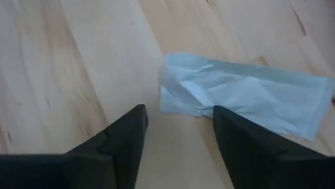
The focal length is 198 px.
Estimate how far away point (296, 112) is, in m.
0.10
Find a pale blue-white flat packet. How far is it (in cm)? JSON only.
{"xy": [249, 97], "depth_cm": 9.8}
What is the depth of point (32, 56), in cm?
10.4
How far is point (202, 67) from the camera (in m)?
0.10
